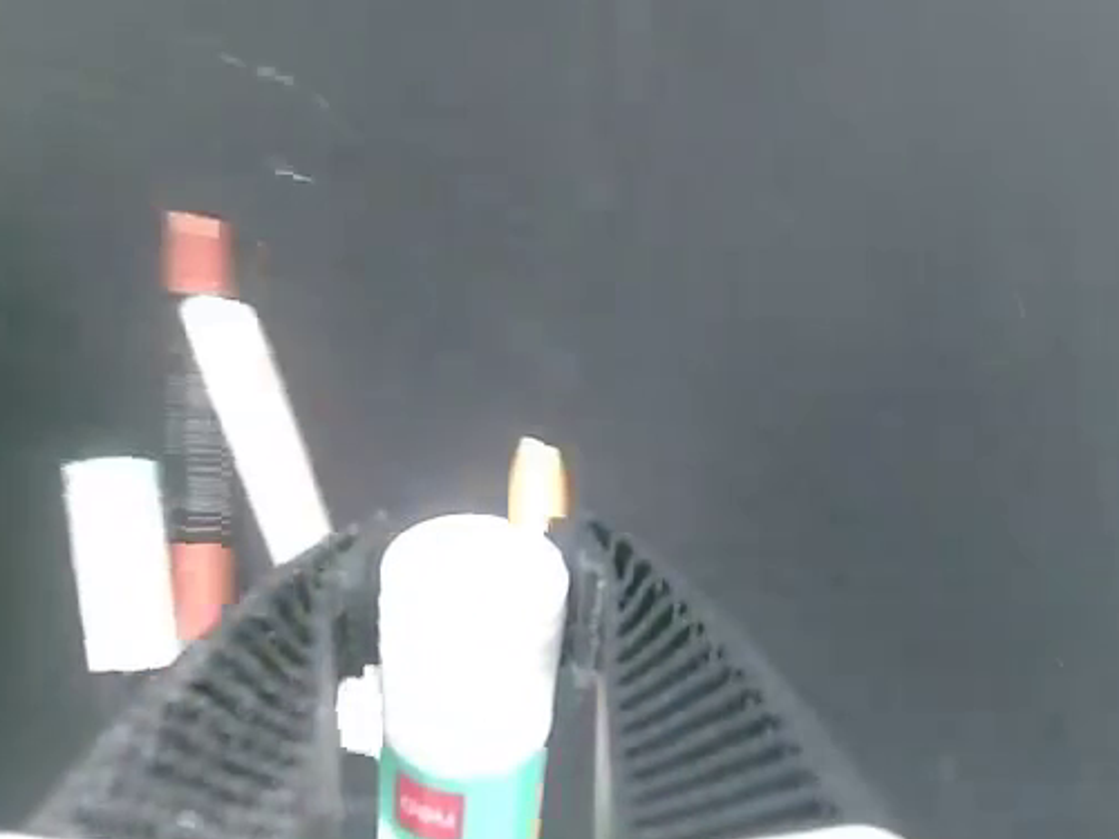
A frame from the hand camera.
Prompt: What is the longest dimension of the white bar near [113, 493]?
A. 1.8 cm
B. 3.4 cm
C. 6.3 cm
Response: C

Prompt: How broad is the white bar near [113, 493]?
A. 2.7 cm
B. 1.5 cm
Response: A

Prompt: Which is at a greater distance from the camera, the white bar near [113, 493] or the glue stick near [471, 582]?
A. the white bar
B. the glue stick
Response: A

